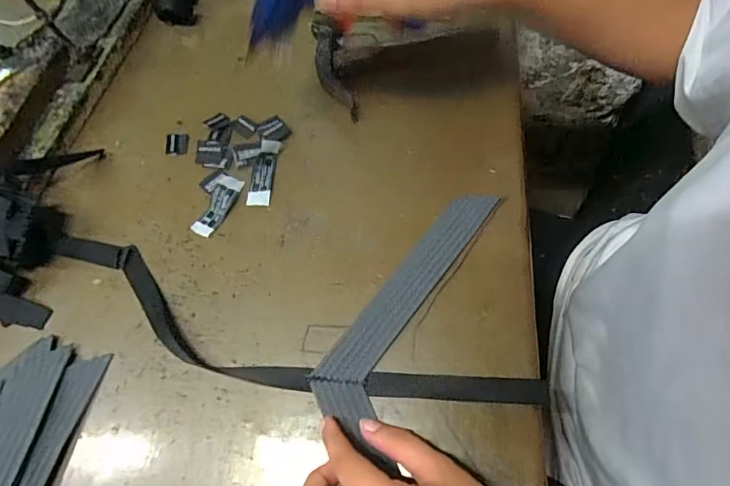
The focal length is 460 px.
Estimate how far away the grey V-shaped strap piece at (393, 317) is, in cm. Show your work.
Edges: (489, 195), (388, 475)
Physical size ≈ 20.4 cm
Size in the image = √((489 − 388)² + (475 − 195)²) = 298 px
Distance from the camera = focal length × physical size ÷ size in the image = 460 × 20.4 ÷ 298 = 31.5 cm
